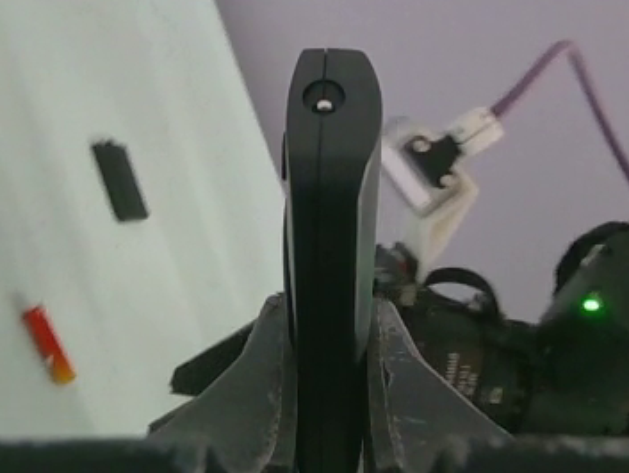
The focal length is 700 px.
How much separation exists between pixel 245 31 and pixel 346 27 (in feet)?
0.446

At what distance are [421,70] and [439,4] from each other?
0.082 meters

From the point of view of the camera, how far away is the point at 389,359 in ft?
0.378

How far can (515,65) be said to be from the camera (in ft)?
2.668

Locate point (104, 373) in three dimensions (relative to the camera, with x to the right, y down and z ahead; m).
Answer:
(-0.121, 0.079, 0.408)

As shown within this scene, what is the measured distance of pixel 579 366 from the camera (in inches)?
10.72

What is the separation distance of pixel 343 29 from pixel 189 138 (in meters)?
0.326

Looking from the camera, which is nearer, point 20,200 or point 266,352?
point 266,352

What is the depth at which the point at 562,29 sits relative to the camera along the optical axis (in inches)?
31.28

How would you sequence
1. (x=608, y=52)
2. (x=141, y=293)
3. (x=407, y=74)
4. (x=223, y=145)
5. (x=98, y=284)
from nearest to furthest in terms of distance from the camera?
(x=98, y=284)
(x=141, y=293)
(x=223, y=145)
(x=608, y=52)
(x=407, y=74)

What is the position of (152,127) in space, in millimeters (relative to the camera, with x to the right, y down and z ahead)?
(-132, -89, 572)

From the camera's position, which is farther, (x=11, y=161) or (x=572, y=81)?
(x=572, y=81)

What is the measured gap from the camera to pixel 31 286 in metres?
0.376

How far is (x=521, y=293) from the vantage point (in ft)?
2.742

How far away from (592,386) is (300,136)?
224mm

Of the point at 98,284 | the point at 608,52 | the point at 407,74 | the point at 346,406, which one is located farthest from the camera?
the point at 407,74

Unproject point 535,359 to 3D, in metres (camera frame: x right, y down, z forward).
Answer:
(0.095, 0.053, 0.298)

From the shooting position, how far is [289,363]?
0.114 metres

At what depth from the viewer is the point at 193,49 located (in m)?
0.712

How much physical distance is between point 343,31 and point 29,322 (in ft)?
2.022

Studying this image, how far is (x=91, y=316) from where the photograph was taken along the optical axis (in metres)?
0.414

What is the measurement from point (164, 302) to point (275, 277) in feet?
0.738

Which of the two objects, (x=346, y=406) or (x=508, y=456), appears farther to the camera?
(x=346, y=406)
